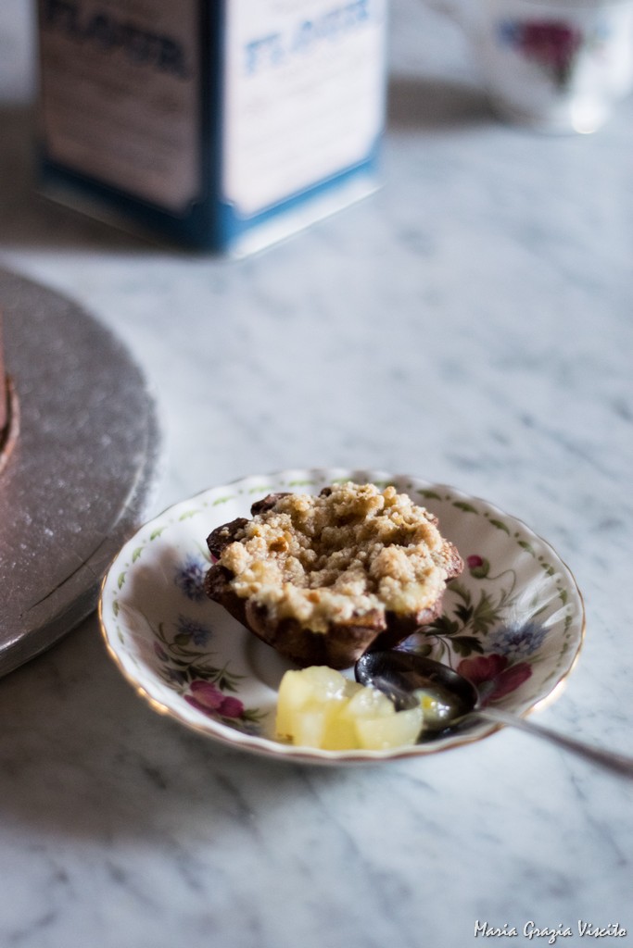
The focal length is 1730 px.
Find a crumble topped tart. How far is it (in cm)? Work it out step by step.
Position in the image: (332, 570)
Edges: (205, 580), (462, 563)
Size in the image = √((462 − 205)² + (580 − 563)²) = 258 px
Physical size ≈ 7.6 cm
Depth = focal length × physical size ÷ size in the image = 1730 × 7.6 ÷ 258 = 51.0 cm
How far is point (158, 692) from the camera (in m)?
0.479
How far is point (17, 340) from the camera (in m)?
0.684
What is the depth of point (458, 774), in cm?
49.9
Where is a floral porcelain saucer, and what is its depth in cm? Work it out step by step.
Position in the image: (243, 673)
Edges: (103, 624), (581, 608)
Size in the image = √((581 − 103)² + (624 − 608)²) = 478 px
Physical size ≈ 14.5 cm
Depth = focal length × physical size ÷ size in the image = 1730 × 14.5 ÷ 478 = 52.5 cm
